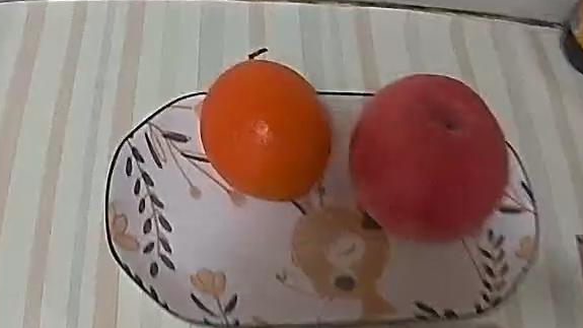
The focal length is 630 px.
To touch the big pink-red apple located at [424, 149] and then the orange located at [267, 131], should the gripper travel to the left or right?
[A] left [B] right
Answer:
A
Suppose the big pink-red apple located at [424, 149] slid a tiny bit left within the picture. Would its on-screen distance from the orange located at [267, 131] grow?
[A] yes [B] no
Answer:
B
